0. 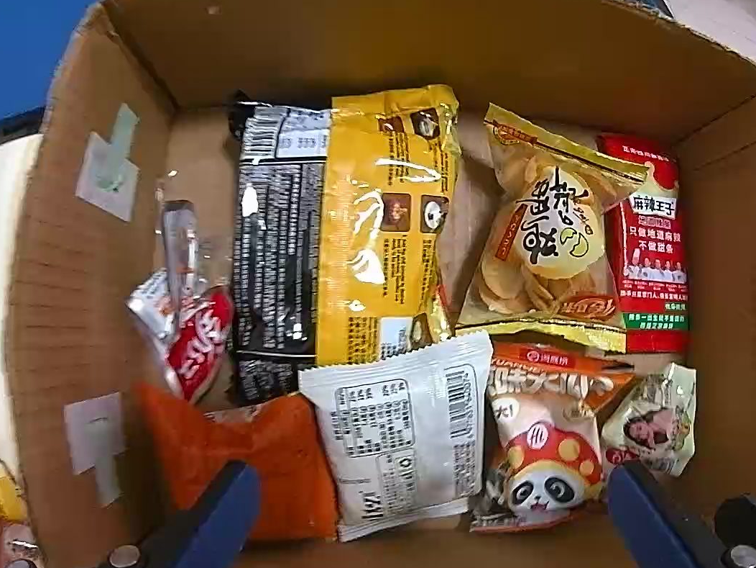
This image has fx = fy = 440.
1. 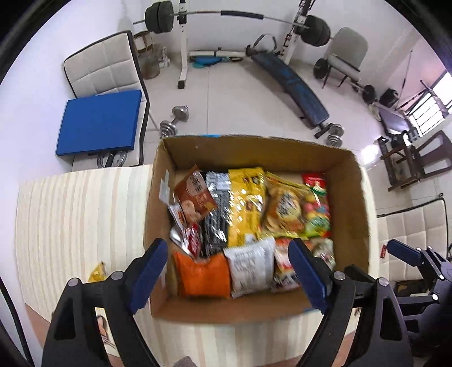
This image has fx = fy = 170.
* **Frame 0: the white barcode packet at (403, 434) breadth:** 7.2 centimeters
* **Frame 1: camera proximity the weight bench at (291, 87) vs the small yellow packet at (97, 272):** The small yellow packet
